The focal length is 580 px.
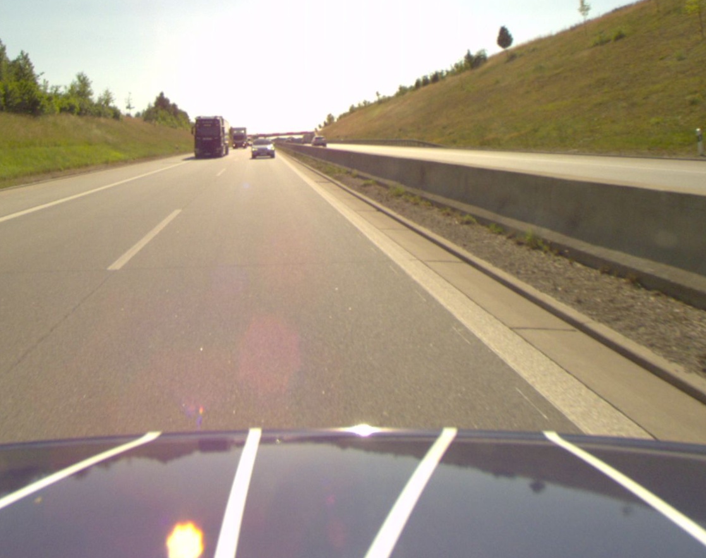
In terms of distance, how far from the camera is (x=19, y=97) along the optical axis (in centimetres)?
3788

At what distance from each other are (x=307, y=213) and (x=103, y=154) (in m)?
33.1

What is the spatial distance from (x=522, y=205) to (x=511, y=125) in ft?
142

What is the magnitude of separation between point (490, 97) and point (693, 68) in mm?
33653

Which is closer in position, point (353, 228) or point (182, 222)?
point (353, 228)

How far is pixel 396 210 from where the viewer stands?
1223cm

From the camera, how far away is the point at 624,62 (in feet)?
158

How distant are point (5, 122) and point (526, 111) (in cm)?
4010

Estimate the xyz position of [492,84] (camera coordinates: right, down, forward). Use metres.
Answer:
(18.30, -26.19, 77.98)

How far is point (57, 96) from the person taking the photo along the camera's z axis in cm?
4855

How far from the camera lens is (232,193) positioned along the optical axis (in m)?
16.7

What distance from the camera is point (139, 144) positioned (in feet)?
188

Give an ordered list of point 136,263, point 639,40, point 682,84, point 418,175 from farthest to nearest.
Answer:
1. point 639,40
2. point 682,84
3. point 418,175
4. point 136,263

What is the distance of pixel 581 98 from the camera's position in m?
44.4

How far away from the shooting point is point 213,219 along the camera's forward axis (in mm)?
11613

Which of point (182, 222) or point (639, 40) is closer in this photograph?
point (182, 222)

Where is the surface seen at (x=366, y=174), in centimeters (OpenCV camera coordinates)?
(34, -329, 1826)

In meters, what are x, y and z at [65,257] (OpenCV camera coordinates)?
(-4.27, -0.27, 8.08)

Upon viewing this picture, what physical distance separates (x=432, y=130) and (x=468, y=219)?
2453 inches

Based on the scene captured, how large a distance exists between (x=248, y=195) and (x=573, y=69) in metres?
50.7

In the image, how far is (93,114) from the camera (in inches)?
2342

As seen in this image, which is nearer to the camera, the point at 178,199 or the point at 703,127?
the point at 178,199

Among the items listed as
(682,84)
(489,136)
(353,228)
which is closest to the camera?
(353,228)
